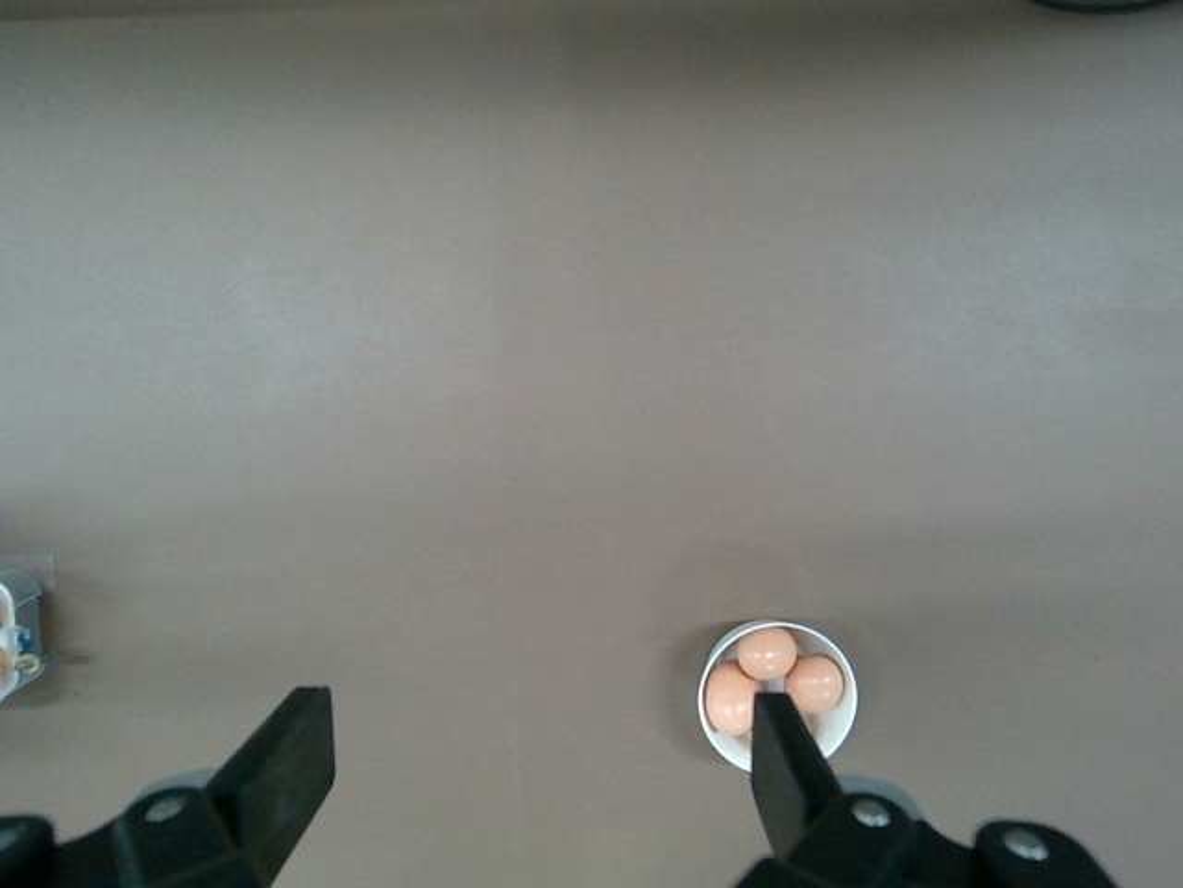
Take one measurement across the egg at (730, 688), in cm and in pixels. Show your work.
Actual size: about 5.3 cm
Edges: (725, 733), (734, 660)
Size in pixels = sqrt((734 - 725)^2 + (733 - 660)^2) = 74 px
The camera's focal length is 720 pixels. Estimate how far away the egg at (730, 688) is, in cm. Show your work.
Distance from the camera = focal length * actual size / size in pixels = 720 * 5.3 / 74 = 51.6 cm
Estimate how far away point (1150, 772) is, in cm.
57.5
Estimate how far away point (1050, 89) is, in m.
0.54
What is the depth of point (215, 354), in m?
0.56
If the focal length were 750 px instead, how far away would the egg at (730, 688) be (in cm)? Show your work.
Distance from the camera = focal length * actual size / size in pixels = 750 * 5.3 / 74 = 53.7 cm
